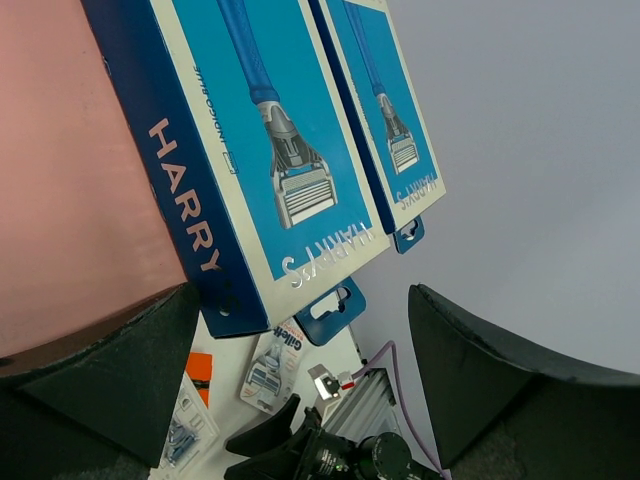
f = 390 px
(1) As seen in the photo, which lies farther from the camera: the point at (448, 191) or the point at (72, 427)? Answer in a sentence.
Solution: Of the point at (448, 191) and the point at (72, 427), the one farther from the camera is the point at (448, 191).
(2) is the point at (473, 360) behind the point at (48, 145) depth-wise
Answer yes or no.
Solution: No.
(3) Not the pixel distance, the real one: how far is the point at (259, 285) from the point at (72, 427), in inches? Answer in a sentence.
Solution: The distance from the point at (259, 285) to the point at (72, 427) is 2.9 inches.
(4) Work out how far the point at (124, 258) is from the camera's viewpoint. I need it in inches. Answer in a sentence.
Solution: The camera sees the point at (124, 258) at a depth of 5.4 inches.
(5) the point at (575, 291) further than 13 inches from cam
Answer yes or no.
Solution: Yes.
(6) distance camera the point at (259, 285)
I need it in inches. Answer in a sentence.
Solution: Looking through the camera, the point at (259, 285) is about 5.5 inches away.
